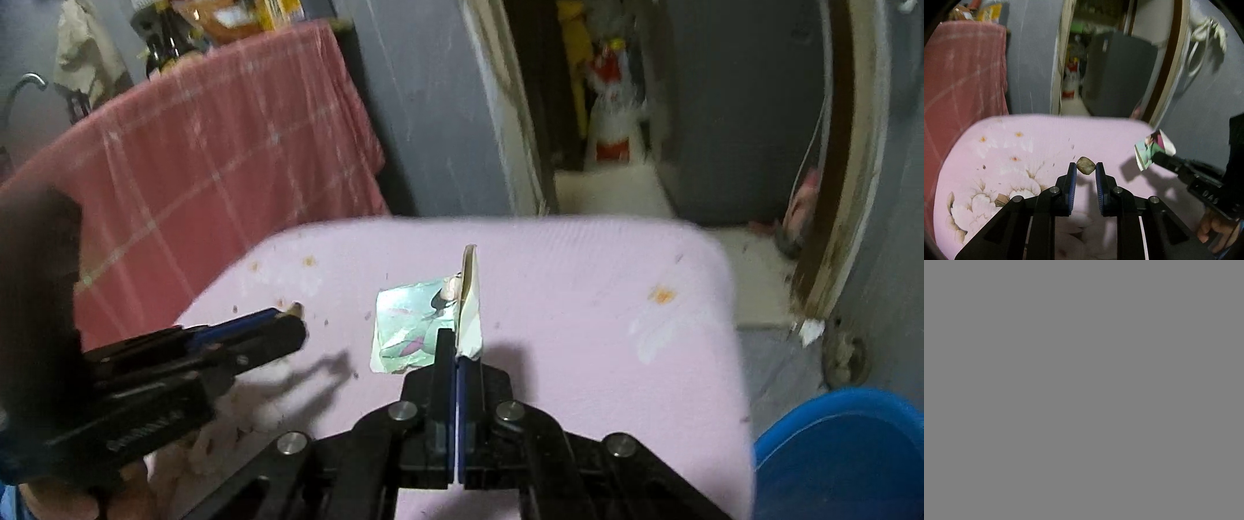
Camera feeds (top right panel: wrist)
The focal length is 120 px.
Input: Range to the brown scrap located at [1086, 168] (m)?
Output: 0.119 meters, roughly.
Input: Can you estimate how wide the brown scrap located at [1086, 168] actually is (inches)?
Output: It measures about 0.8 inches.
